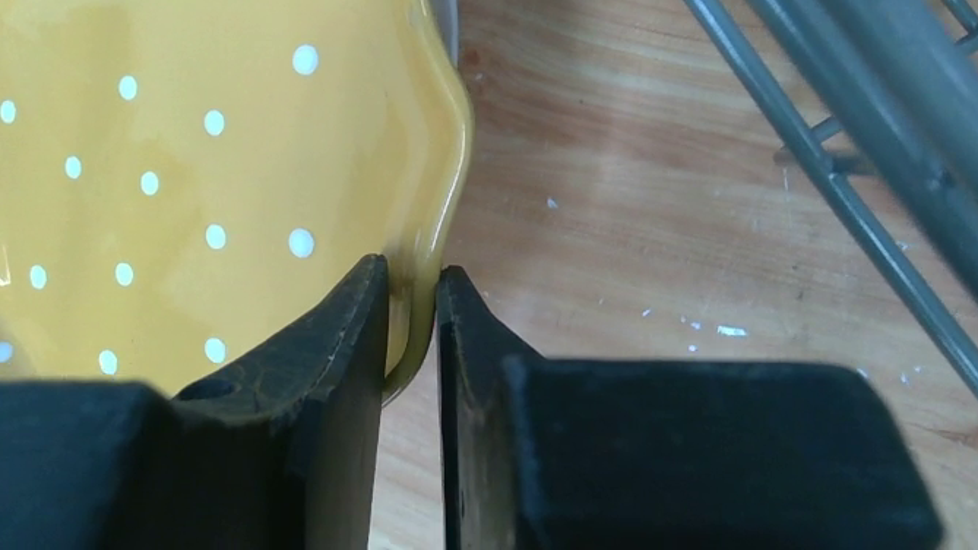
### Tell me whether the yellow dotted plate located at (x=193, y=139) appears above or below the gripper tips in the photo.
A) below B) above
B

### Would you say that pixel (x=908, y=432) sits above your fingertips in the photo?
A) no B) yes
A

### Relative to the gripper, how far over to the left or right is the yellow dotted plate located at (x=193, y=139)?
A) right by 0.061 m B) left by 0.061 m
B

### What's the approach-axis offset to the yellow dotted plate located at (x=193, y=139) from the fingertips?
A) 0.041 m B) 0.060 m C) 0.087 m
A

